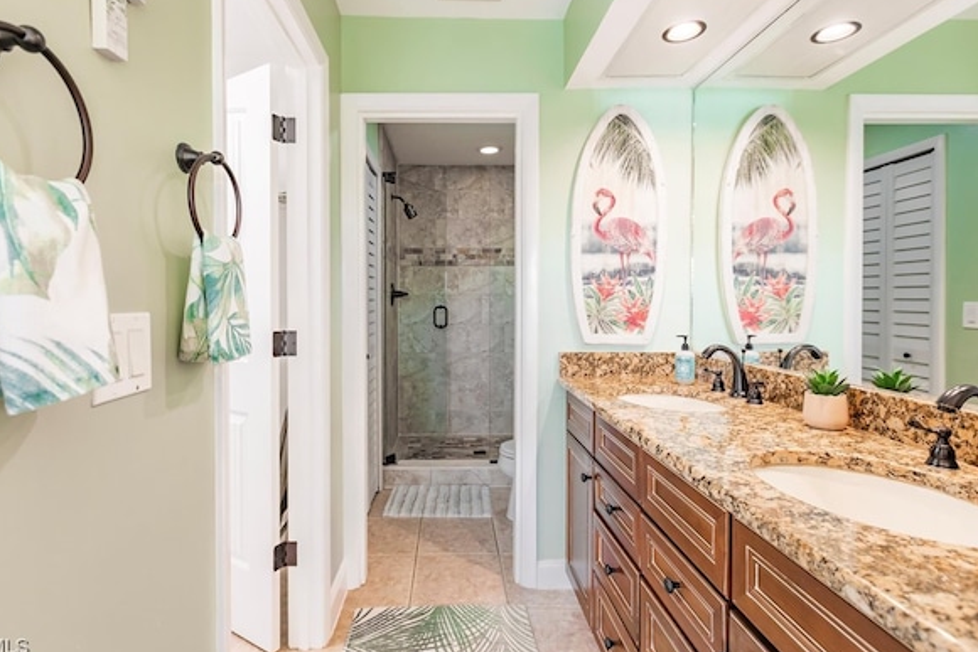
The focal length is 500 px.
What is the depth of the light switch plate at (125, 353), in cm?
76.6
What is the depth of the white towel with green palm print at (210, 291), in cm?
89.1
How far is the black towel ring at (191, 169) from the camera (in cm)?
89.4
